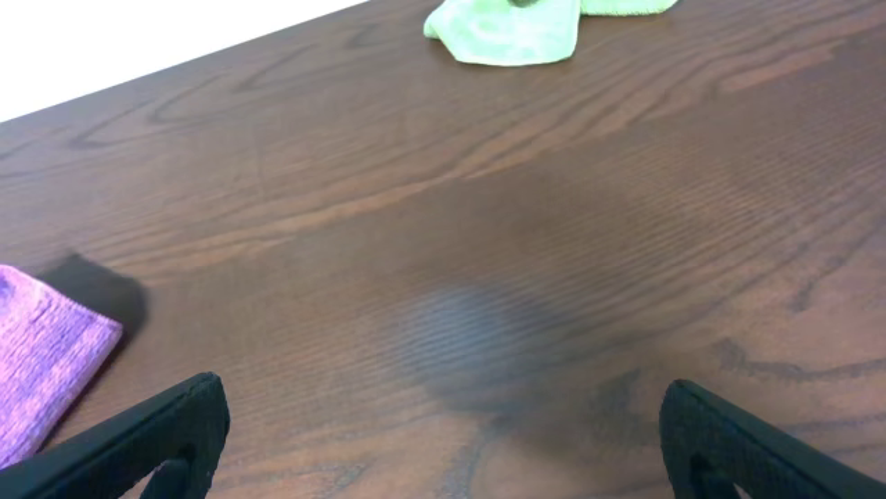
In the wrist camera image, the vertical offset of the green cloth at pixel (493, 33) from the gripper's pointing line is 3 in up.
The side offset from the fingertips to the purple cloth at pixel (60, 338) works out to 11 in left.
The side of the gripper that the green cloth at pixel (493, 33) is on is the right.
Depth-wise, along the approach, the purple cloth at pixel (60, 338) lies in front of the fingers by 7 in.
In the pointing direction, the distance still to close between the jaws and the green cloth at pixel (493, 33) is 16 in.
